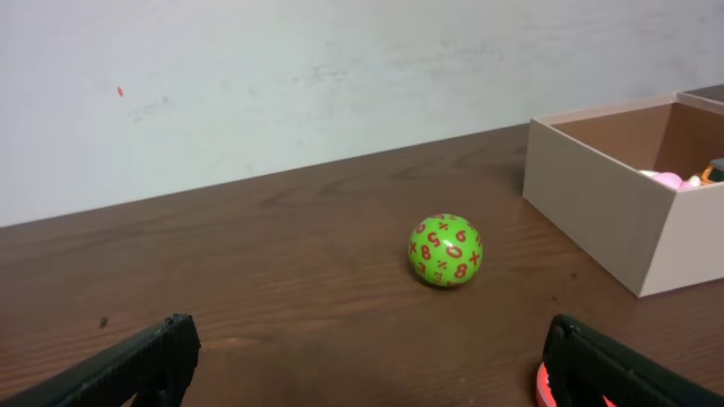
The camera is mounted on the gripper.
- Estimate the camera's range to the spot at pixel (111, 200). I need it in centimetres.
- The spot at pixel (111, 200) sits about 57.9 centimetres away.
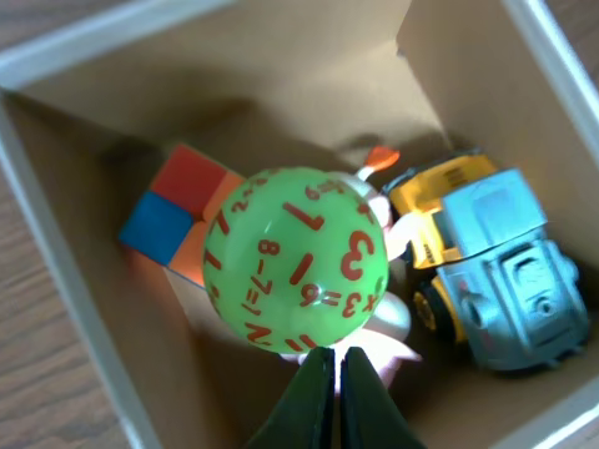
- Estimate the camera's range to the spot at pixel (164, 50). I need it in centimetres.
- The spot at pixel (164, 50) sits about 15.7 centimetres away.
